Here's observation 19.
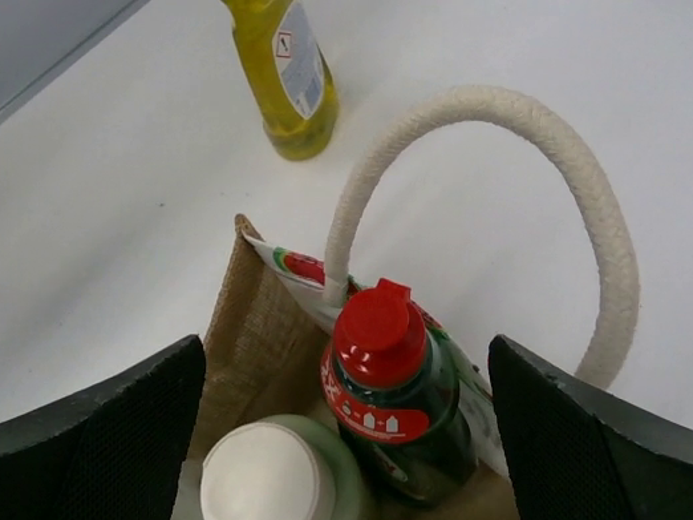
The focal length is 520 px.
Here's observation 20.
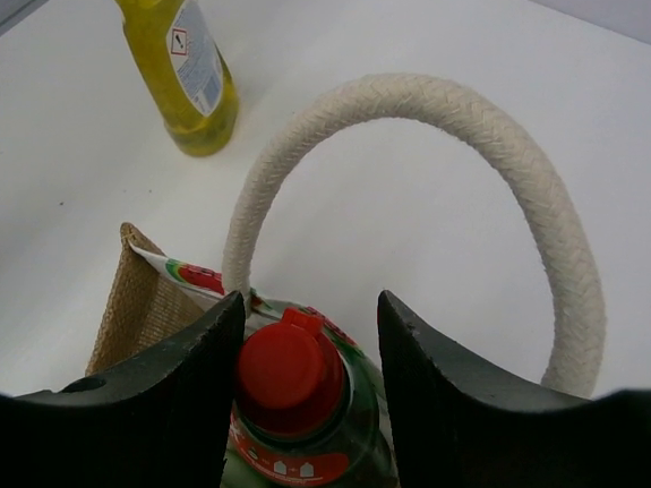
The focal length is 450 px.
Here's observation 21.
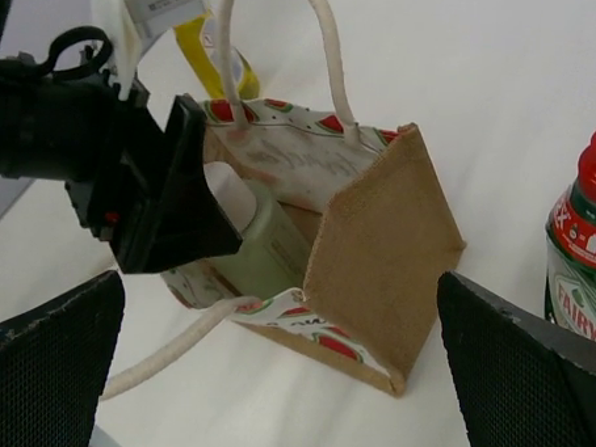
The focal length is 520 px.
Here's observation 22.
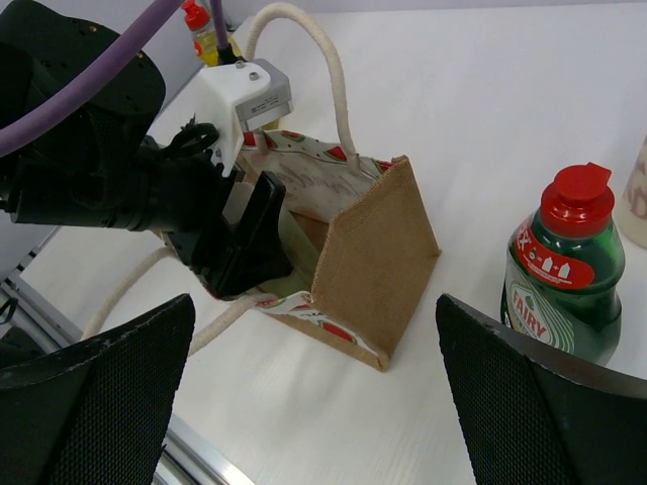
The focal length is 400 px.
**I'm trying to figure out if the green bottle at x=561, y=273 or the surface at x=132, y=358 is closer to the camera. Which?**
I'd say the surface at x=132, y=358.

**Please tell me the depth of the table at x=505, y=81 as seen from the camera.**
50.8 centimeters, roughly.

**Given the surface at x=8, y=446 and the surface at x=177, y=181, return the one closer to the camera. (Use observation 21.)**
It's the surface at x=8, y=446.

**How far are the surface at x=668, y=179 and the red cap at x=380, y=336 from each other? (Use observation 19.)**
I get 34.0 centimeters.

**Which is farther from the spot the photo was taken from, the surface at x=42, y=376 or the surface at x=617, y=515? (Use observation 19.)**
The surface at x=42, y=376 is more distant.

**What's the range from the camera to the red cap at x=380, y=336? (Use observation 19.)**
Roughly 15.6 centimeters from the viewpoint.

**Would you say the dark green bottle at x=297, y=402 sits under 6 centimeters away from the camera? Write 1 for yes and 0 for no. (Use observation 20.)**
0

